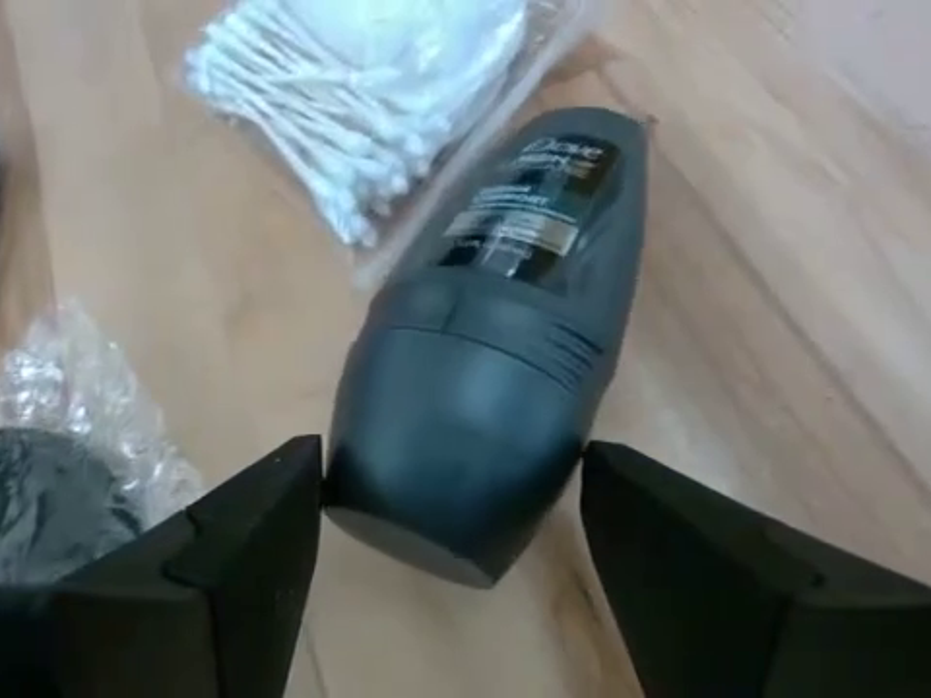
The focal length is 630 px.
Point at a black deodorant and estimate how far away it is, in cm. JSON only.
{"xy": [480, 367], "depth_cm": 9.5}
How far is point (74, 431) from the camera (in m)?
0.156
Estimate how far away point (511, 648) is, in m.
0.121
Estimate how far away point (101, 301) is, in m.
0.172
